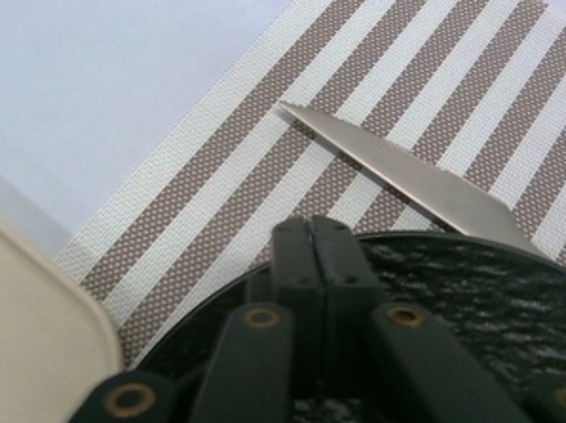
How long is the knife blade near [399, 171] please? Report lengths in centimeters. 12
